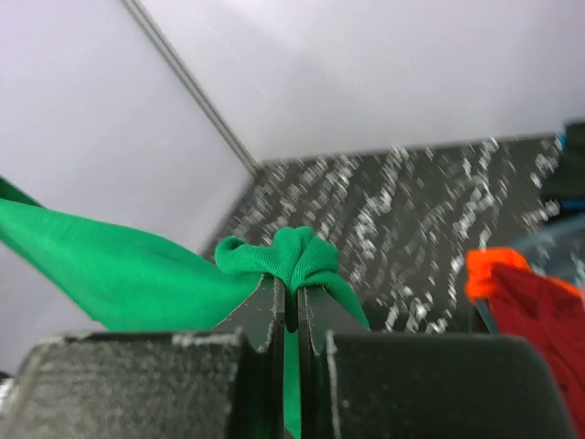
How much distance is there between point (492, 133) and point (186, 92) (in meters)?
0.837

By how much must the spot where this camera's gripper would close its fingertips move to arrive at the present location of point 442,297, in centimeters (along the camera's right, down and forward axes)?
(25.5, 10.9, 46.6)

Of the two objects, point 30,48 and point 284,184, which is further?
point 284,184

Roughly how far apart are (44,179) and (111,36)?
40.0cm

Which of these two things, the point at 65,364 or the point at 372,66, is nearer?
the point at 65,364

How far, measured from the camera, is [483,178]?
2.435 feet

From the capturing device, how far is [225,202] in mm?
1203

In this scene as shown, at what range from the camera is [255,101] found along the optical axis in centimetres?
103.1

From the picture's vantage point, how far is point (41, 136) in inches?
31.30

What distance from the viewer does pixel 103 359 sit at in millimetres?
33

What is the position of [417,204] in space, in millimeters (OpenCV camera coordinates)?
(264, -42, 781)

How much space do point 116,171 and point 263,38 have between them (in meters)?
0.500

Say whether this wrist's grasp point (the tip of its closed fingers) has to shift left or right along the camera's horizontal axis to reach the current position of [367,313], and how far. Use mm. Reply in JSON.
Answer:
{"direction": "right", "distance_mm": 135}

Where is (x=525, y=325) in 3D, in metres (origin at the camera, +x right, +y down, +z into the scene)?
(0.276, 0.122, 0.427)

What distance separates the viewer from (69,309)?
854 millimetres

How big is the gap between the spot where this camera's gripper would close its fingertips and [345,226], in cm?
70.6

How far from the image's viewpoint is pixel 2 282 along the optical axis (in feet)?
2.470

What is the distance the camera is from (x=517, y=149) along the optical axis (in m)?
0.746

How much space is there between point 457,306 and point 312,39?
0.631 meters

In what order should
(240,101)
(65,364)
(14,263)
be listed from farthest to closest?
(240,101) → (14,263) → (65,364)

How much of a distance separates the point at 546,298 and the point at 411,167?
492 mm

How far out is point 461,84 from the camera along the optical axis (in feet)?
2.407

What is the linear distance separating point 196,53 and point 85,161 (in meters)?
0.412

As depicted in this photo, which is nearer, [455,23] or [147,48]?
[455,23]

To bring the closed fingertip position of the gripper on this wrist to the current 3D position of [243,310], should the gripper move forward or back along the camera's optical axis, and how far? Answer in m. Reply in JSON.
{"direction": "back", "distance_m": 0.056}

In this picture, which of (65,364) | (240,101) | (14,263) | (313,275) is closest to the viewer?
(65,364)

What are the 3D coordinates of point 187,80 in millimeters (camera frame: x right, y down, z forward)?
(-320, -421, 1051)
